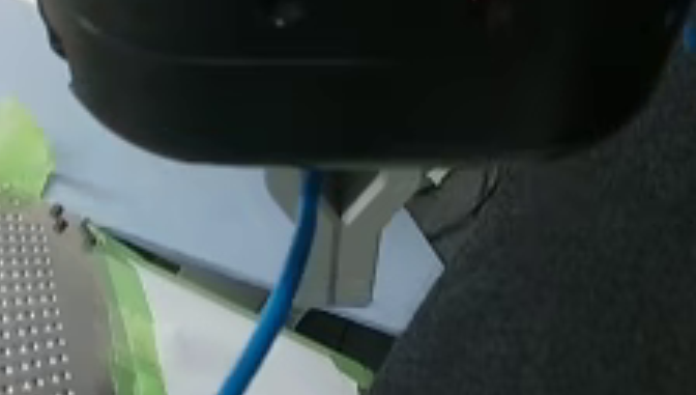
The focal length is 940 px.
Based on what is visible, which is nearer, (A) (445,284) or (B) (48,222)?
(B) (48,222)

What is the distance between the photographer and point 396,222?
131.2cm

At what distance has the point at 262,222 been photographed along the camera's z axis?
1.045 meters

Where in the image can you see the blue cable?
[234,390]

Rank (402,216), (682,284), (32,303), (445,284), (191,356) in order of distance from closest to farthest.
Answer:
(32,303), (191,356), (682,284), (445,284), (402,216)

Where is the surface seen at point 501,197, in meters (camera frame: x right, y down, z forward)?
(0.145, 0.000, 0.911)

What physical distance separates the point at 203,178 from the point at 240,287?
184 millimetres

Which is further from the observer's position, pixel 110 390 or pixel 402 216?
pixel 402 216

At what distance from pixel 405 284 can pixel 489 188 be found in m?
0.235

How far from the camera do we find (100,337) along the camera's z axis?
636 millimetres

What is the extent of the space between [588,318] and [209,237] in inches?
14.62

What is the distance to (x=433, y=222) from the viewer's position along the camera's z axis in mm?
1340

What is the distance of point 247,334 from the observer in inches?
33.26

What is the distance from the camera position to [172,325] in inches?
29.30

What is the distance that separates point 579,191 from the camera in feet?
2.737

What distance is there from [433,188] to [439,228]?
0.081 meters

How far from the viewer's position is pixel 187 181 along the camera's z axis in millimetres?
1024

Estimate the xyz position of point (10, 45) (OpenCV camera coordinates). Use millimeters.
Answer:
(-387, -176, 1066)
